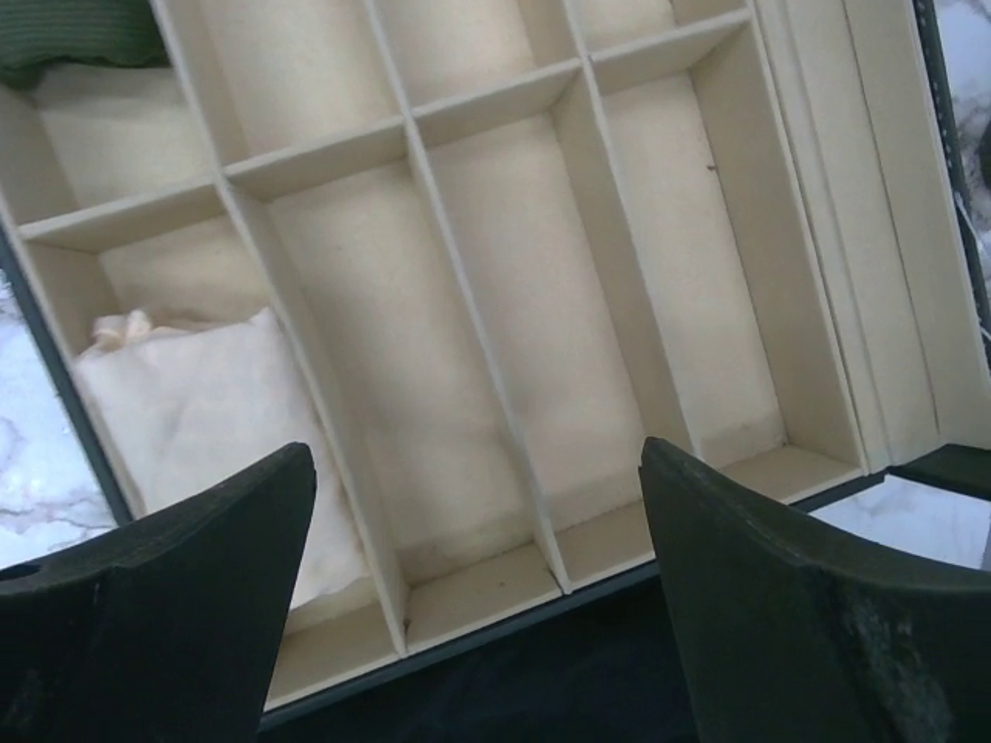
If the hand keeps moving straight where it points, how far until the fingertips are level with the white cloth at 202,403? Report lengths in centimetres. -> In the gripper's forward direction, the gap from the tips to the white cloth at 202,403 measures 2.9 centimetres.
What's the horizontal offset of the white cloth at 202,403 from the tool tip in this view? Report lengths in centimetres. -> To be in line with the white cloth at 202,403, the fingertips should slide 8.2 centimetres left.
